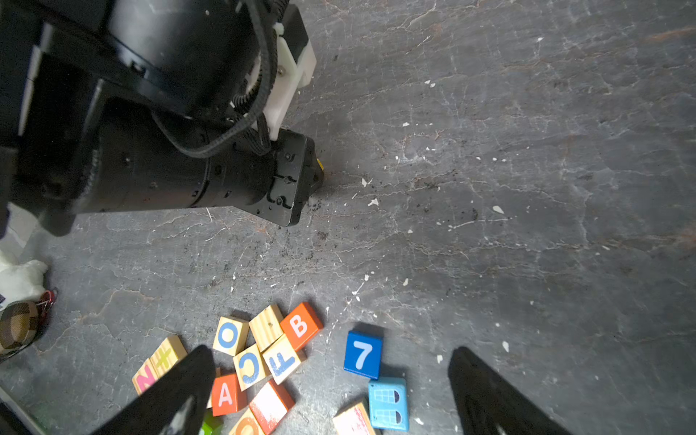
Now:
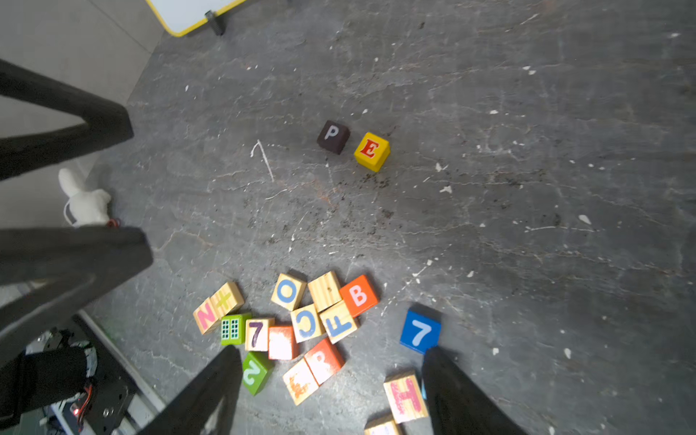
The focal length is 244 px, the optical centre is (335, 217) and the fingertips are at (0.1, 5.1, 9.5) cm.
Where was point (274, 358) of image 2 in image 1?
[220, 414]
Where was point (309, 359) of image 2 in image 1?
[254, 408]
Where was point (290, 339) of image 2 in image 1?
[234, 389]
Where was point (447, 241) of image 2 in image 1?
[380, 253]
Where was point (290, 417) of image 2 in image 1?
out of view
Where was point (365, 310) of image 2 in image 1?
[309, 340]
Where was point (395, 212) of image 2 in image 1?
[329, 233]
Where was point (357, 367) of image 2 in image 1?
[308, 405]
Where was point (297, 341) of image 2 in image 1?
[242, 389]
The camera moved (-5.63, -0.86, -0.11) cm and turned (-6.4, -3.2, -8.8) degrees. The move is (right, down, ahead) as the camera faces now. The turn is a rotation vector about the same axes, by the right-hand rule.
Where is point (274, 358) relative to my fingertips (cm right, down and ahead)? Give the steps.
In image 1: (220, 414)
Lens distortion: small
Without the rotation = (220, 414) rotated by (6.4, 3.2, 8.8) degrees = (220, 352)
Shift in x = 220 - 274 = -54 px
Pixels from centre = 220 - 335 = -115 px
Depth = (focal length * move right - pixels from centre * move ahead) / shift = (244 * (-5.63) - (-115) * (-0.11)) / (-54) = (-1373.72 - 12.65) / (-54) = -1386.37 / (-54) = 25.7 cm
Right of the camera ≈ -6.3 cm
Down from the camera ≈ 13.9 cm
From the fingertips = (right, down, depth) - fingertips = (-6.3, 13.9, 25.7) - (0.1, 5.1, 9.5) = (-6.4, 8.8, 16.2) cm
Between the fingers? no
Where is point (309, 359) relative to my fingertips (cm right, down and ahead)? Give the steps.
In image 1: (254, 408)
Lens distortion: small
Without the rotation = (254, 408) rotated by (6.4, 3.2, 8.8) degrees = (250, 353)
Shift in x = 250 - 309 = -59 px
Pixels from centre = 250 - 335 = -85 px
Depth = (focal length * move right - pixels from centre * move ahead) / shift = (244 * (-5.63) - (-85) * (-0.11)) / (-59) = (-1373.72 - 9.35) / (-59) = -1383.07 / (-59) = 23.4 cm
Right of the camera ≈ -2.5 cm
Down from the camera ≈ 12.8 cm
From the fingertips = (right, down, depth) - fingertips = (-2.5, 12.8, 23.4) - (0.1, 5.1, 9.5) = (-2.6, 7.7, 13.9) cm
Between the fingers? no
